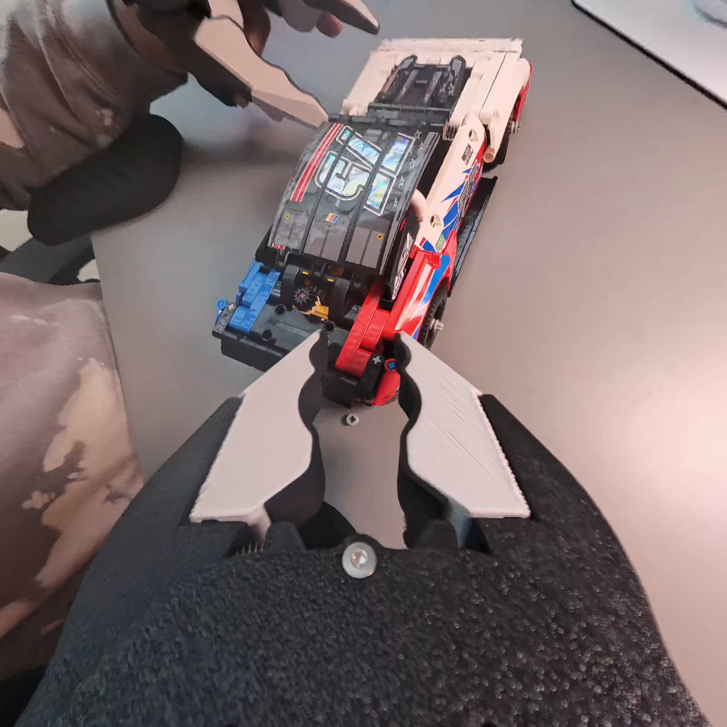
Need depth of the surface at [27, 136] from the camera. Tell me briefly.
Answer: The camera is separated from the surface at [27, 136] by 27.1 centimetres.
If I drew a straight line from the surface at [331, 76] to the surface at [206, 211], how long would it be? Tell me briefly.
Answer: As the crow flies, the surface at [331, 76] to the surface at [206, 211] is 18.5 centimetres.
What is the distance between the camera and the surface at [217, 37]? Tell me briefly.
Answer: From the lens, the surface at [217, 37] is about 19.8 centimetres away.
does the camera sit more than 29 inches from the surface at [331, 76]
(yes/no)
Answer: No
